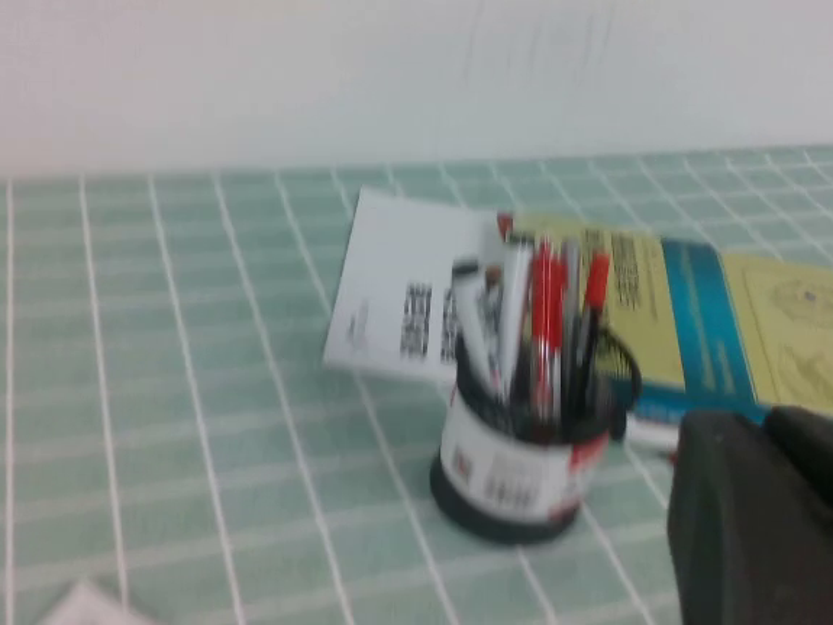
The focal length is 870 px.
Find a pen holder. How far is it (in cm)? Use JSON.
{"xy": [515, 487], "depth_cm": 41.5}
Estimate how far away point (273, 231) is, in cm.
63.6
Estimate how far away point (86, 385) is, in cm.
48.8
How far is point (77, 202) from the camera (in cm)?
62.7
